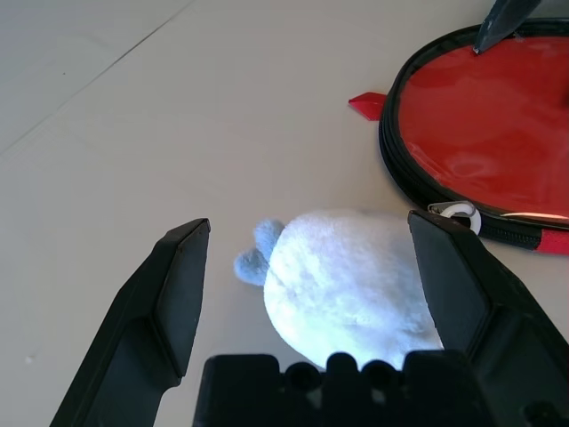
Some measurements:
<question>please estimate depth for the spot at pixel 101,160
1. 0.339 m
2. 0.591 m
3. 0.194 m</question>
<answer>1.</answer>
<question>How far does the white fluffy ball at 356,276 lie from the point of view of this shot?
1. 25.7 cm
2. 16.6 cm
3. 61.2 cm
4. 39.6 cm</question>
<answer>2.</answer>
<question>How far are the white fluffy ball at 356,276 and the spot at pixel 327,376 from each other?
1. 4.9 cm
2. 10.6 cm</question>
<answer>2.</answer>
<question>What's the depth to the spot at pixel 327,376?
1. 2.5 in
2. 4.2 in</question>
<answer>1.</answer>
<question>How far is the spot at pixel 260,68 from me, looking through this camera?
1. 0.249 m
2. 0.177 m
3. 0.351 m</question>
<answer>3.</answer>
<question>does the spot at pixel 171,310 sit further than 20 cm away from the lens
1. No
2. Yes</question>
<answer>1.</answer>
